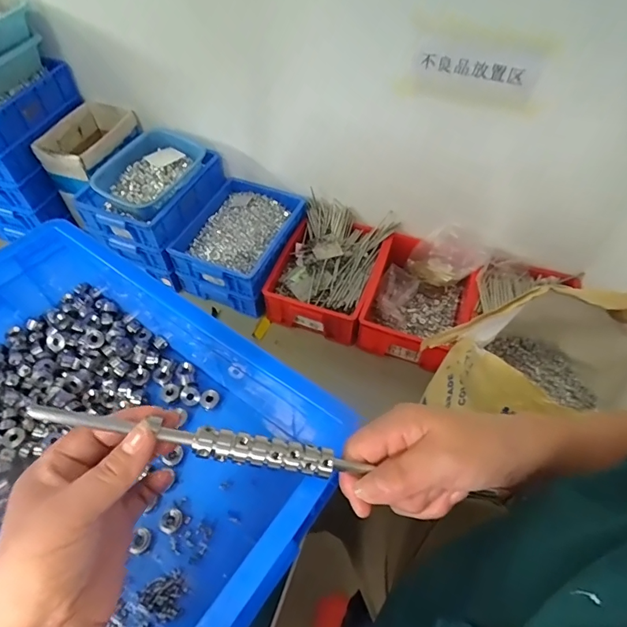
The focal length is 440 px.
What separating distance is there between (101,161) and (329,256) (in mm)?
842

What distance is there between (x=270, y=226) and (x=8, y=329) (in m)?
1.142

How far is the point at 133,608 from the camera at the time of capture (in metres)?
0.348

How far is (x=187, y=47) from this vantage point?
54.77 inches

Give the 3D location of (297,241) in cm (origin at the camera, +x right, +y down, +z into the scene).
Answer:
(-5.7, -25.0, 153.3)

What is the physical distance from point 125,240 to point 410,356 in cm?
99.0

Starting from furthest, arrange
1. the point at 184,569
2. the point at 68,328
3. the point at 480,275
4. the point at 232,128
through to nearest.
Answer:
1. the point at 232,128
2. the point at 480,275
3. the point at 68,328
4. the point at 184,569

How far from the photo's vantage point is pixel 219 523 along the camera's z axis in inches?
15.27

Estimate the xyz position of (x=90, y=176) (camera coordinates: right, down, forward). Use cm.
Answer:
(-74.8, -45.8, 147.7)

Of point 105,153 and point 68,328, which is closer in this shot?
point 68,328

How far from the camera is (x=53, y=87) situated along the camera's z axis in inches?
60.54

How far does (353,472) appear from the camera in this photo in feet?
0.952

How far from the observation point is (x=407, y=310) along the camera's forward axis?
1.492 meters

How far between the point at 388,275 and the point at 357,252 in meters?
0.156

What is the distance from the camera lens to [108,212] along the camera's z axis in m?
1.415

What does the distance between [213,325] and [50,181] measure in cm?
149.0

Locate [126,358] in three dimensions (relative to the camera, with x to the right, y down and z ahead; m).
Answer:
(-0.202, 0.049, 0.476)

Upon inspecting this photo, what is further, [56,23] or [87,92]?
[87,92]

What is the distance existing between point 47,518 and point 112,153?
1575mm

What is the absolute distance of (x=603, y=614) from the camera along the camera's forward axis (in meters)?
0.180

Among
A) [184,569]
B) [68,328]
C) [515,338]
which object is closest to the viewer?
[184,569]

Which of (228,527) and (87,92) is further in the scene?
(87,92)

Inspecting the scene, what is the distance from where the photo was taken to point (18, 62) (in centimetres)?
143.2
